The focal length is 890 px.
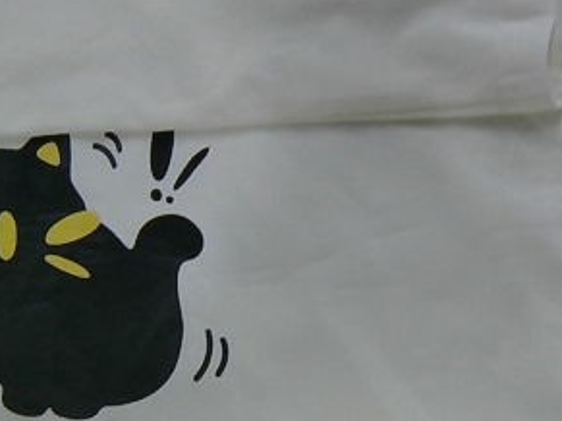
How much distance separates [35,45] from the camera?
38.2cm

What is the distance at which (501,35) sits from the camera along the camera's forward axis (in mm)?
307

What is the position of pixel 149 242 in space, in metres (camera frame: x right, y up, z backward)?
(-0.051, -0.013, -0.365)

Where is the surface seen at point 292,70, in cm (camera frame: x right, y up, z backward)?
(0.5, 5.2, -34.0)

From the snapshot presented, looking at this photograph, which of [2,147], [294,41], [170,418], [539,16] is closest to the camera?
[539,16]

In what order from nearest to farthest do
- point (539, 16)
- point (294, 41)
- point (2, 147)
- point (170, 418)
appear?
point (539, 16) < point (294, 41) < point (170, 418) < point (2, 147)

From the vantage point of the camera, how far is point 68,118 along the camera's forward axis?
0.379 m

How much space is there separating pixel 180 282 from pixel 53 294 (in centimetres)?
5.8

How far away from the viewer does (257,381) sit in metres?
0.346

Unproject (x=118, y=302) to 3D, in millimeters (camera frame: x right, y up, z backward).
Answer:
(-65, -37, -370)

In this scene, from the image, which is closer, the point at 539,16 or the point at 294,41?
the point at 539,16

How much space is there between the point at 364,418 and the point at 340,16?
0.485 ft

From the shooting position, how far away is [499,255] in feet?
1.005

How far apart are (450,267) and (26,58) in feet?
0.634

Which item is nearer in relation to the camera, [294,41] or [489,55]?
[489,55]

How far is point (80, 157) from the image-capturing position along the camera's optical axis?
378mm

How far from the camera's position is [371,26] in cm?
32.7

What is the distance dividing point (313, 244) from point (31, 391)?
141 millimetres

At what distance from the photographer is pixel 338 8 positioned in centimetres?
33.2

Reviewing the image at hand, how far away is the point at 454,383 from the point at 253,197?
0.104 m

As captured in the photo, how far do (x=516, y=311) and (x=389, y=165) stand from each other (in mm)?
70

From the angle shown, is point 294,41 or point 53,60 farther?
point 53,60

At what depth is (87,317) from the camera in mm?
376
